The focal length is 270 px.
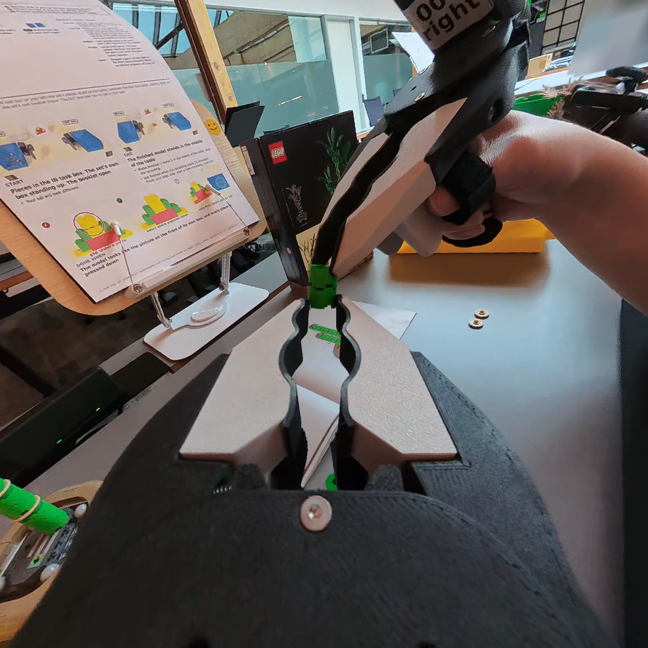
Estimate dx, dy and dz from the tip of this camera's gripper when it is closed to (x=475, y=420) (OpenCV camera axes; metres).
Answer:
(0.040, 0.040, -0.082)

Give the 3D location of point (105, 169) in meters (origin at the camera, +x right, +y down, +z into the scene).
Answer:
(-0.289, -0.205, 0.361)

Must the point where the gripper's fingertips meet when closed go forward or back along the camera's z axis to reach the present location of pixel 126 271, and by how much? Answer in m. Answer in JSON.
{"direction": "forward", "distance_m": 0.212}

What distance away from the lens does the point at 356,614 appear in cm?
3.9

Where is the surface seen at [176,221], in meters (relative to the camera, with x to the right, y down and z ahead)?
(-0.223, -0.155, 0.411)

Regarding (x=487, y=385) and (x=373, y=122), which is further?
(x=373, y=122)

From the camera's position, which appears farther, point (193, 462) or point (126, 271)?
point (126, 271)

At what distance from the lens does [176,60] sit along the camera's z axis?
3.61m

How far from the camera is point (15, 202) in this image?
1.011 feet

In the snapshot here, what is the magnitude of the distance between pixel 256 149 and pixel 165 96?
172 millimetres

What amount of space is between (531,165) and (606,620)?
26.8 cm

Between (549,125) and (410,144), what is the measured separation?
4.03 inches

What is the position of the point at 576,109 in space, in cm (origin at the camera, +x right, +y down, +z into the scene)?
(57.6, -48.9, 62.0)

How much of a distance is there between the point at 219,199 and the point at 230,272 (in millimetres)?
2111

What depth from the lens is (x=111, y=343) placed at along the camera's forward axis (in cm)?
204.2

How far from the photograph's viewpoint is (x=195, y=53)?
2.42 metres

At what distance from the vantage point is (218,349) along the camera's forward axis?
0.45 meters

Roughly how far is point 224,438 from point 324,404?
10.01 inches

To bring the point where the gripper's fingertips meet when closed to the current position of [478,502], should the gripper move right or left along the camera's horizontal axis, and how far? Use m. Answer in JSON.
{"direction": "right", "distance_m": 0.032}

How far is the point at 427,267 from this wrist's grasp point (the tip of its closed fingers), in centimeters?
42.0

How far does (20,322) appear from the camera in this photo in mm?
2913

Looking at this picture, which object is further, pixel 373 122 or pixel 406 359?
pixel 373 122

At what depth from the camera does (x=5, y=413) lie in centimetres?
166.5

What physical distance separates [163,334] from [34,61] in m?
0.39

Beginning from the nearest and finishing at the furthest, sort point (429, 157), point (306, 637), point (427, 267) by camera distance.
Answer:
point (306, 637) < point (429, 157) < point (427, 267)

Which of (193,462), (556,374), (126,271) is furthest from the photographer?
(126,271)

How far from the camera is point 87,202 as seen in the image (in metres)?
0.35
